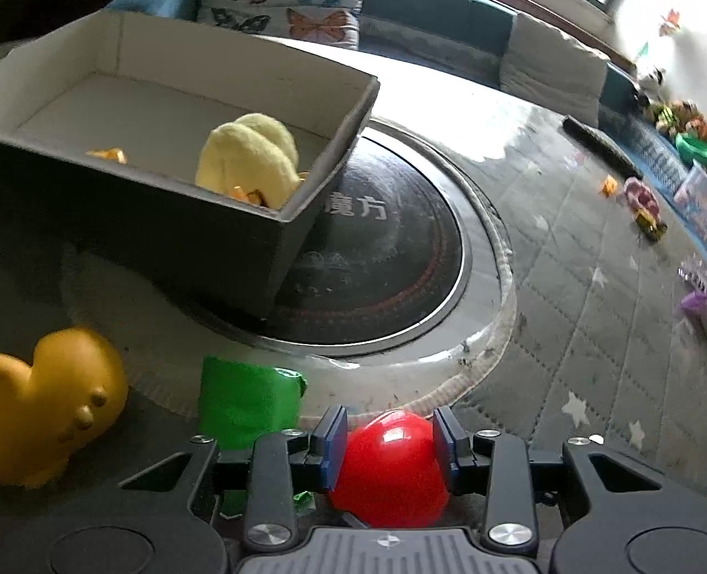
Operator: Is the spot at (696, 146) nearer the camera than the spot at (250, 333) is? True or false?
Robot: false
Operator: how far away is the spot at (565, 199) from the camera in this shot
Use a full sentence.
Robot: The z-distance from the camera to the spot at (565, 199) is 399 millimetres.
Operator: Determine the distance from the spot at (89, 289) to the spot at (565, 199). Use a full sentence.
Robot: The distance from the spot at (89, 289) to the spot at (565, 199) is 433 millimetres.
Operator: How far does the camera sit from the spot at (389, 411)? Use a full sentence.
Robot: From the lens, the spot at (389, 411) is about 194 millimetres away.
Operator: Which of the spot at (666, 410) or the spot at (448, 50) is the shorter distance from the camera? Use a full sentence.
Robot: Of the two, the spot at (666, 410) and the spot at (448, 50), the one nearest the camera is the spot at (666, 410).
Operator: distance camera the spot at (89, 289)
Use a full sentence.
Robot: The spot at (89, 289) appears at a camera distance of 188 millimetres.
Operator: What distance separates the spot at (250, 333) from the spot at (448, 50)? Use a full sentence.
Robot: The Euclidean distance from the spot at (250, 333) to the spot at (448, 50) measures 1869 millimetres.
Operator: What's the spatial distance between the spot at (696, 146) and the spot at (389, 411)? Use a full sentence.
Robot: Measured point to point, the spot at (696, 146) and the spot at (389, 411) are 2271 millimetres apart.
